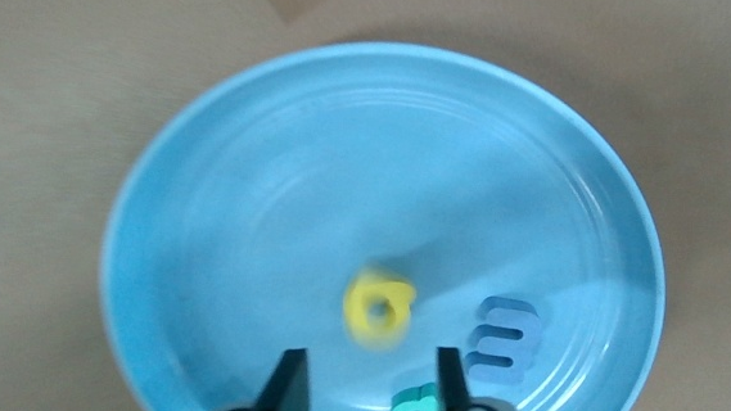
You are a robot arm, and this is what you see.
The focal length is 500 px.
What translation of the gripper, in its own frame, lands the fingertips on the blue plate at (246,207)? 4.7 centimeters to the left / 5.3 centimeters up / 2.1 centimeters forward
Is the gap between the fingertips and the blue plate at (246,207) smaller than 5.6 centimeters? No
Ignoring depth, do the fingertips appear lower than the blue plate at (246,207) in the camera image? Yes
